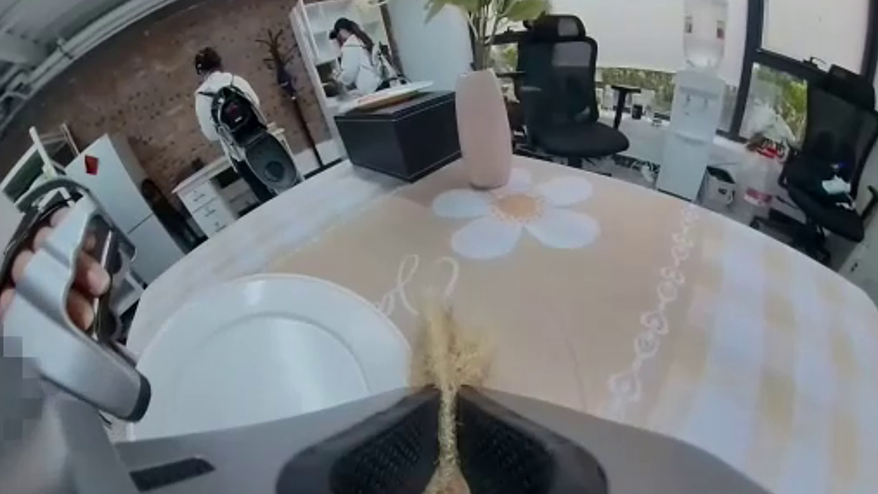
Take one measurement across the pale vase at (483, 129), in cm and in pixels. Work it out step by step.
Actual size ≈ 5.3 cm
Edge pixels: (459, 134), (509, 124)
Size in the image = √((509 − 459)² + (134 − 124)²) = 51 px
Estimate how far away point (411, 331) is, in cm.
16.9
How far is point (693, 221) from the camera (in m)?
0.196
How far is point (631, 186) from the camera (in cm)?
25.4
